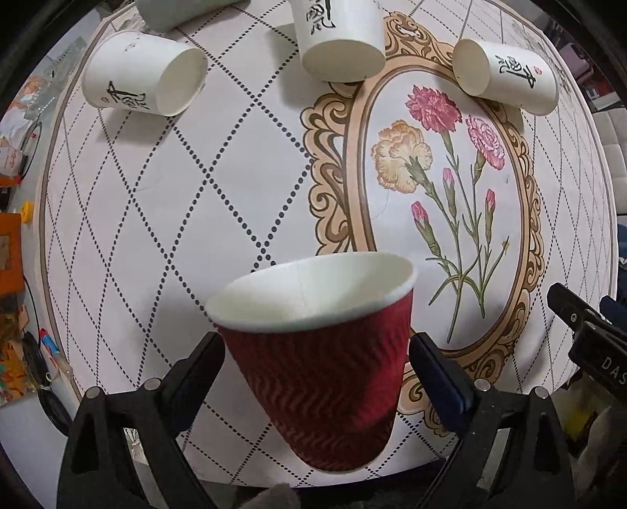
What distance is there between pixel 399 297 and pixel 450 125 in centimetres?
15.9

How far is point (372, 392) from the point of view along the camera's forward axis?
7.7 cm

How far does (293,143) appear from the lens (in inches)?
5.55

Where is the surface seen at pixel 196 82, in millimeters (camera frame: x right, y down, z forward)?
(-89, -137, 124)

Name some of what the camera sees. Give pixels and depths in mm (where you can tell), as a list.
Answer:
- red ripple-wall paper cup (325, 384): 70 mm
- grey cup (176, 14)

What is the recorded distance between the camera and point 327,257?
0.479 ft

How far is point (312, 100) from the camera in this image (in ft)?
0.454

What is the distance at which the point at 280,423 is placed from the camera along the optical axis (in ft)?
0.279

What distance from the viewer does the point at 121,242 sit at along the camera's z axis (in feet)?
0.466

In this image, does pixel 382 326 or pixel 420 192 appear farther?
pixel 420 192

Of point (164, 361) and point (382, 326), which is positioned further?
point (164, 361)

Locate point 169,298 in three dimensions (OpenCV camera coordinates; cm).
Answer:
(-10.2, 2.4, 14.7)

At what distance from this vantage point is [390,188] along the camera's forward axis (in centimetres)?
14.5

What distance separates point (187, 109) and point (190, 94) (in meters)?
0.013

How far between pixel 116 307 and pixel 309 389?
17.9 cm

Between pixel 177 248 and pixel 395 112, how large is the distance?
7.06 inches

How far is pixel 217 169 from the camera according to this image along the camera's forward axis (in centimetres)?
14.1

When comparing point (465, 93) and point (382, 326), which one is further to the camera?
point (465, 93)
